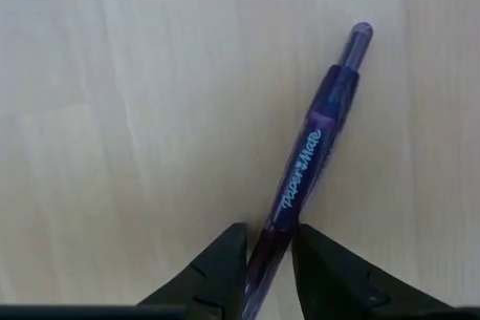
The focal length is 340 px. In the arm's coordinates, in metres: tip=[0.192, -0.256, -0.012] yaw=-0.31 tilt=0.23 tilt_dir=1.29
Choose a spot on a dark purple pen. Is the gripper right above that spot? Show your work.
Dark purple pen: at (307, 180)
Spot straight below the gripper: (267, 244)
Offset right in the picture ≈ 0.010 m
Offset up in the picture ≈ 0.022 m
Picture right, in the arm's axes = (cos(yaw), sin(yaw)) = (cos(-0.31), sin(-0.31)) = (0.952, -0.305)
Picture up, in the arm's axes = (-sin(yaw), cos(yaw)) = (0.305, 0.952)
Move = offset right × picture right + offset up × picture up = 0.010 × (0.952, -0.305) + 0.022 × (0.305, 0.952) = (0.016, 0.018) m
Target = tip + move = (0.192, -0.256) + (0.016, 0.018) = (0.208, -0.238) m
Length of the move = √(0.016² + 0.018²) = 0.024 m
Lined up (within 0.02 m)? 0.024 ≥ 0.02, so no
